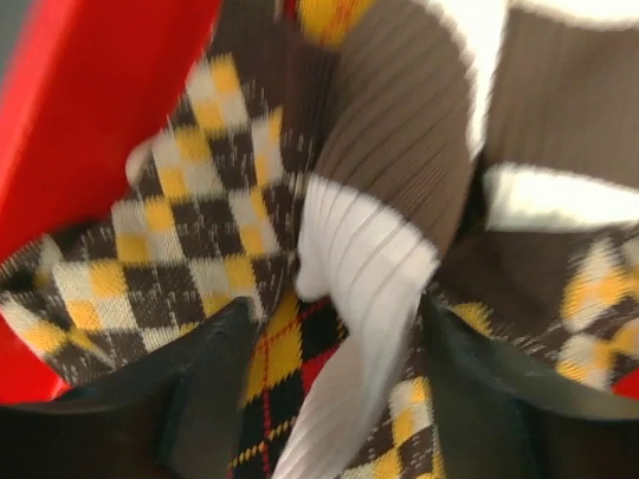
(1) is the point at (631, 89) behind the point at (430, 259) depth-wise
(yes/no)
Solution: Yes
(2) is the point at (79, 136) behind the point at (303, 254) depth-wise
(yes/no)
Solution: Yes
(3) Find the depth of the point at (549, 315).
Solution: 16.1 cm
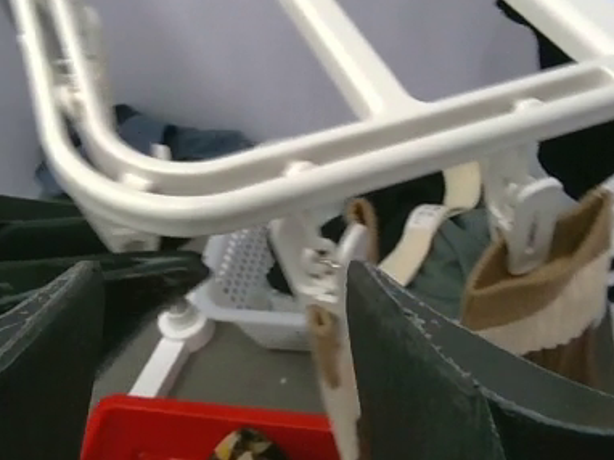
(4) is the point at (82, 188) behind the point at (479, 452) depth-wise
(yes/no)
Solution: Yes
(5) is the point at (166, 18) behind the point at (470, 37) depth-wise
(yes/no)
Solution: Yes
(6) Find the depth of the point at (60, 361).
Solution: 10.8 cm
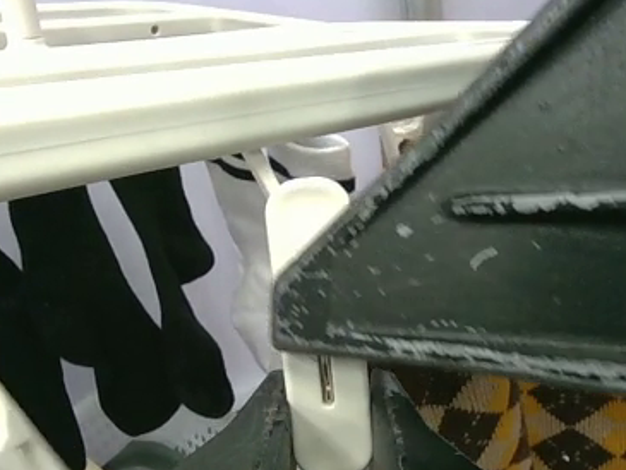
(7) is the point at (563, 186) behind the point at (285, 247) depth-wise
(yes/no)
Solution: No
(8) Find the depth of the point at (438, 345).
Solution: 9.7 cm
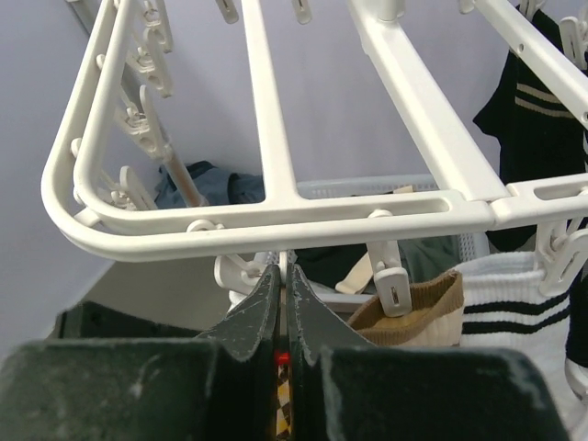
(9) is the point at (475, 182) behind the point at (364, 31) depth-wise
(yes/no)
Solution: No
(10) Find the depth of the point at (283, 272).
Solution: 13.4 cm
